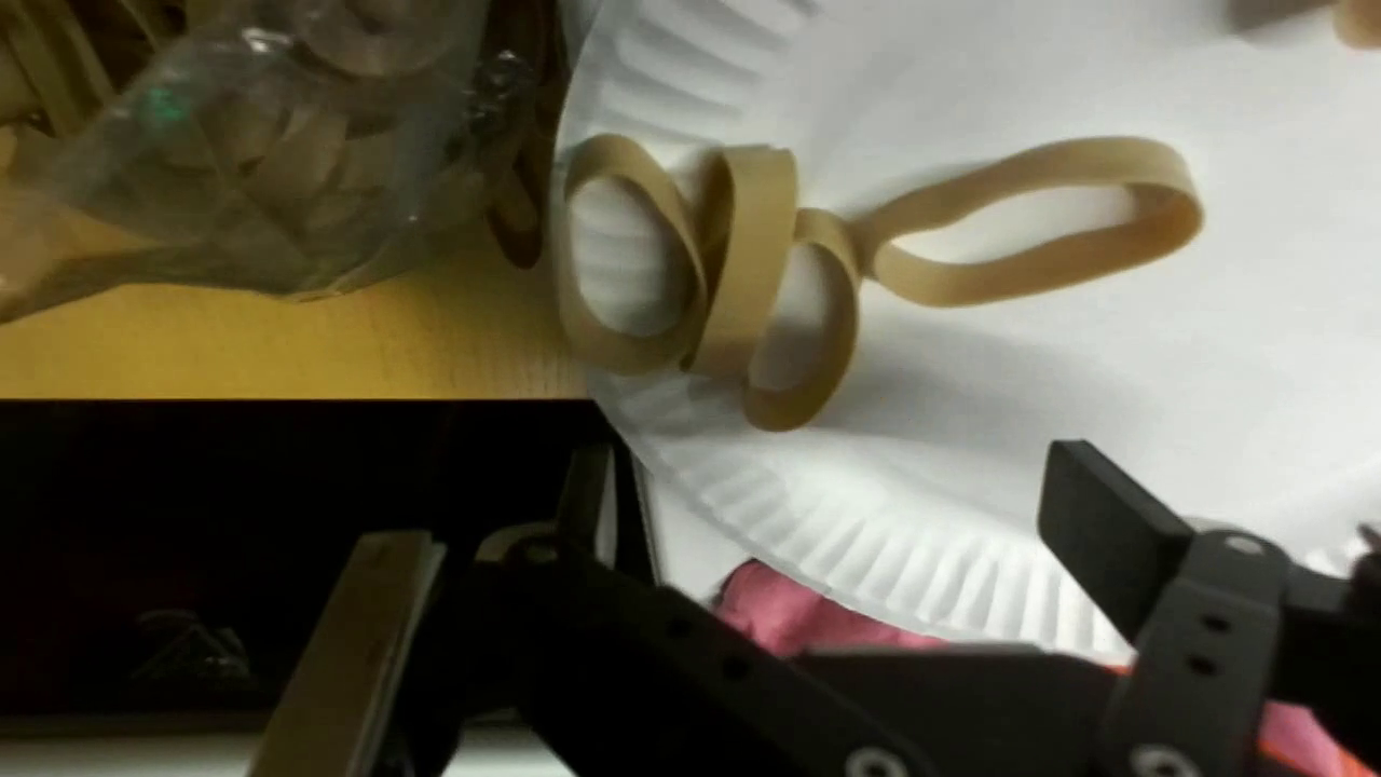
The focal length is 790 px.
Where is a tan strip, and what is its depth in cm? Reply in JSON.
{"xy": [1134, 163], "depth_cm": 13.6}
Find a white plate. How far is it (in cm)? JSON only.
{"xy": [1195, 363], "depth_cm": 17.0}
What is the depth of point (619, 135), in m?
0.147
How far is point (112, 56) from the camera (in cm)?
17.1
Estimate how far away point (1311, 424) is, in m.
0.174
